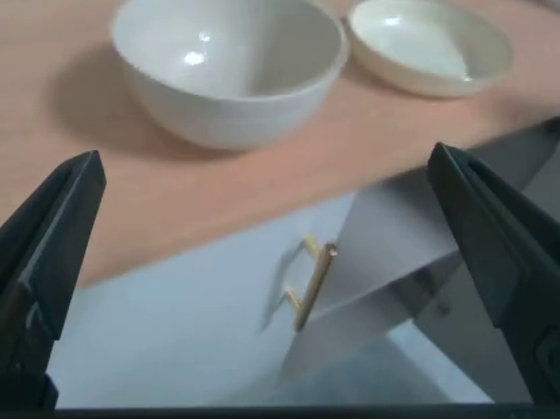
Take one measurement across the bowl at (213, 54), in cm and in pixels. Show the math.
Real size ~ 13.8 cm
Opposite edges: (118, 12), (321, 102)
Size in the image = sqrt((321 - 118)**2 + (102 - 12)**2) = 222 px
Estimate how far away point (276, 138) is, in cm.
27.2
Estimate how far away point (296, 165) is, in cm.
31.2
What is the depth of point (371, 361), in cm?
94.5
